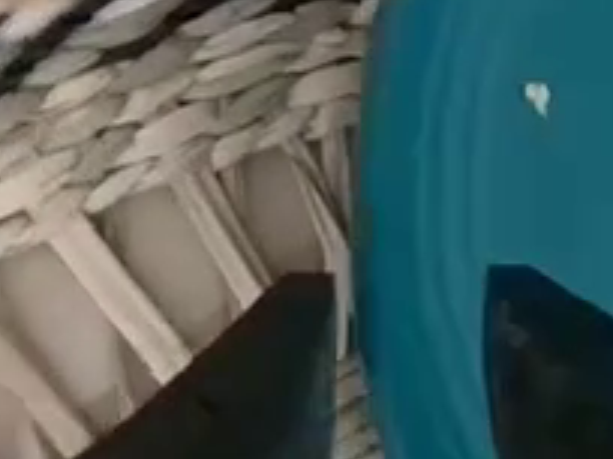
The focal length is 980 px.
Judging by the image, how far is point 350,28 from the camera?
0.13 meters

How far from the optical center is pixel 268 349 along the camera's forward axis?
8.2 cm

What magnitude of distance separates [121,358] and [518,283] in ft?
0.20

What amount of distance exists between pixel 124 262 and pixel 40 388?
2.0 centimetres

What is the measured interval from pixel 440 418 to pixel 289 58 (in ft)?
0.17

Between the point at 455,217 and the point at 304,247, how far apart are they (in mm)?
22

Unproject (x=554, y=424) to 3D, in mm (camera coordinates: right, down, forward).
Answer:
(21, 16, 82)

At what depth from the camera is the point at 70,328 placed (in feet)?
0.44

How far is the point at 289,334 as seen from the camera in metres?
0.09

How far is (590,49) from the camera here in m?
0.14

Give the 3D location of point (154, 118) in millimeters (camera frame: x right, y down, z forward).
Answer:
(-20, -15, 129)

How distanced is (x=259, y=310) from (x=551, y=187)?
6.3cm

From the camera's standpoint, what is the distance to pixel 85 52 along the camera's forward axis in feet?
0.41

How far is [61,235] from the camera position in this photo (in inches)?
5.12

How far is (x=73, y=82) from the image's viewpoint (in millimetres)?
126

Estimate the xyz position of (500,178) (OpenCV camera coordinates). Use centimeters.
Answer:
(2.7, -0.7, 13.6)

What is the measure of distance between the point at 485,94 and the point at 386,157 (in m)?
0.02

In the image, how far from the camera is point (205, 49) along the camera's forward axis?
129 millimetres
